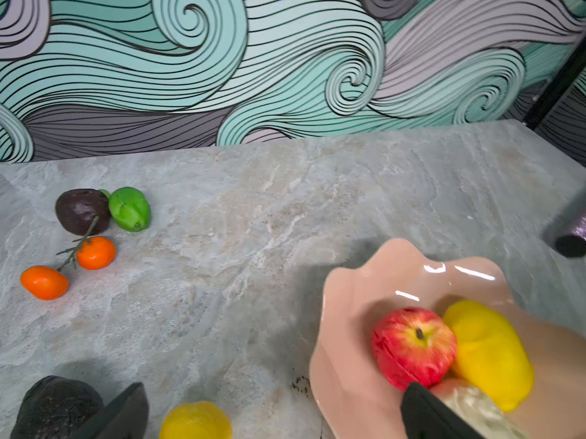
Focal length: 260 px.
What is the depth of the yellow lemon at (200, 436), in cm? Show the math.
True span ≈ 5.6 cm
Opposite edges: (159, 436), (231, 436)
Apparent span = 231 − 159 = 72 px
Distance from the camera = focal length × true span / apparent span = 260 × 5.6 / 72 = 20.2 cm
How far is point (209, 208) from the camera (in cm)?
41.4
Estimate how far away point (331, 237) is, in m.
0.39
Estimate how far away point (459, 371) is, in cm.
23.8
